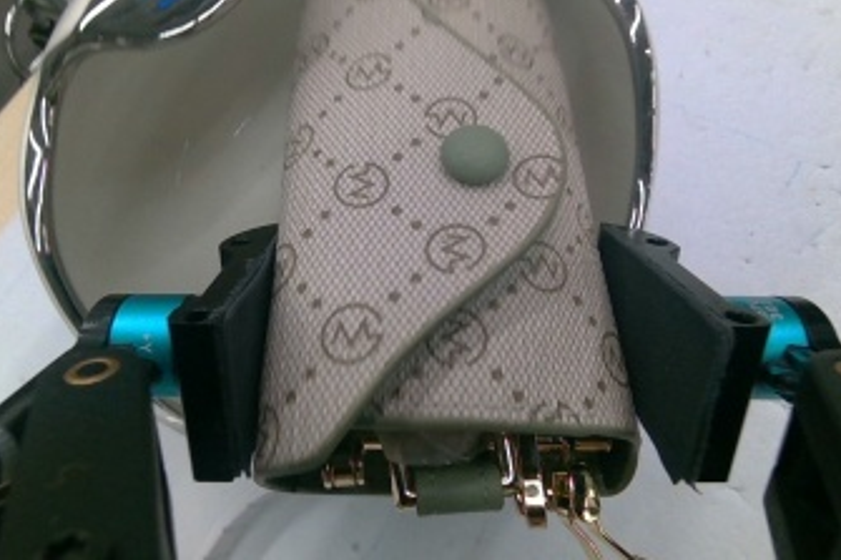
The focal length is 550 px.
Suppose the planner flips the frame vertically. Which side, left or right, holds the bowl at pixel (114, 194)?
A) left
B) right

A)

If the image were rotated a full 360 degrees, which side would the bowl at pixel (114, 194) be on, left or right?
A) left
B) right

A)

